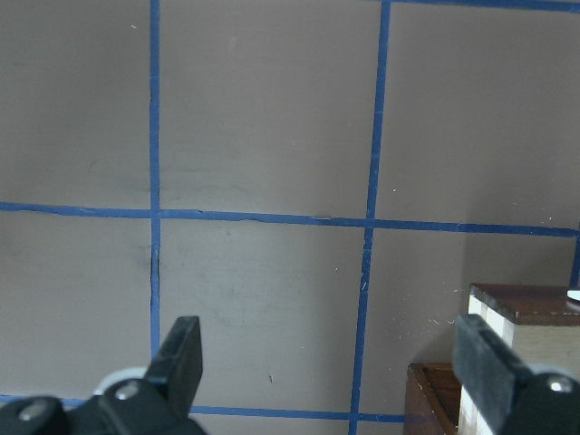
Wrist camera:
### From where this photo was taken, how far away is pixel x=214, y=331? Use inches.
Roughly 19.5 inches.

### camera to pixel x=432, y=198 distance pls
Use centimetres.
Roughly 47.1 centimetres.

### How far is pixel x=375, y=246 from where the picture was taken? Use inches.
Roughly 18.9 inches.

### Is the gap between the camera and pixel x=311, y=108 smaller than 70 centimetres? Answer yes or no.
Yes.

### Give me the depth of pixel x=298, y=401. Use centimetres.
Roughly 50.8 centimetres.

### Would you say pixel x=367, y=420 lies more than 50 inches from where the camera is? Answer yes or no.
No.

